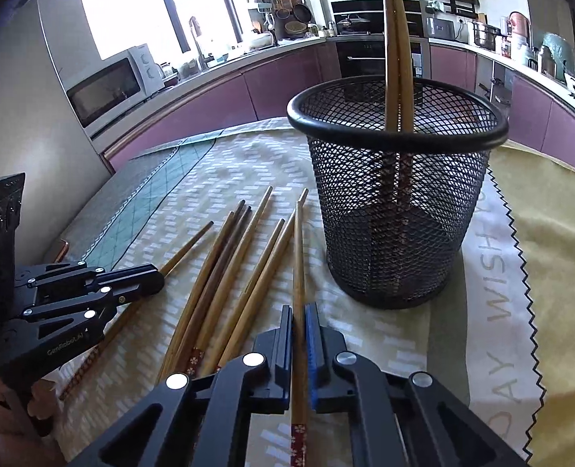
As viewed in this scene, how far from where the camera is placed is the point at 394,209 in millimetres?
76

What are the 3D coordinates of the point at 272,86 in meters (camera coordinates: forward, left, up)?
(1.167, 0.088, 0.802)

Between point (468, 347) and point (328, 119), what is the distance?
0.447ft

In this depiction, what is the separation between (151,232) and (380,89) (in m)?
0.23

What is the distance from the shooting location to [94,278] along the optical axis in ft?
0.46

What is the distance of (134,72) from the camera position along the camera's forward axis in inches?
24.95

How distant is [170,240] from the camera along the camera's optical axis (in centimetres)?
20.6

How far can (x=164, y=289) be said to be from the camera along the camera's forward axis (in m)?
0.17

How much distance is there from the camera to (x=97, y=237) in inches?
10.19

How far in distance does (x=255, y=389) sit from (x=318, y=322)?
0.04 meters

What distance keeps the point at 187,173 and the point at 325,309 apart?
0.25 meters

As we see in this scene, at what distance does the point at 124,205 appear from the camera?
29.2 cm

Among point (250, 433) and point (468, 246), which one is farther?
point (468, 246)

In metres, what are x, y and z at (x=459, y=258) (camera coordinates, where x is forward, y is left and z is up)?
(0.126, -0.107, -0.014)

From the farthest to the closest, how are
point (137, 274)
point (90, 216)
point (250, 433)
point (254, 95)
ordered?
point (254, 95)
point (90, 216)
point (137, 274)
point (250, 433)

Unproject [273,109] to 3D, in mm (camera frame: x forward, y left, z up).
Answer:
(1221, 80, 678)

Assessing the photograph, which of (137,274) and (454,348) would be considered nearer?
(454,348)

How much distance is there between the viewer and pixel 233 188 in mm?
235

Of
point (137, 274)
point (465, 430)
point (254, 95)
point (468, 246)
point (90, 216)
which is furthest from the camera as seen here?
point (254, 95)

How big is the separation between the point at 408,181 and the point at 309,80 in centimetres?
191.4

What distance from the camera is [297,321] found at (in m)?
0.11

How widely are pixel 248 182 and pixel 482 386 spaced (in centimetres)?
24.2

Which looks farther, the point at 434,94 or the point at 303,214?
the point at 303,214
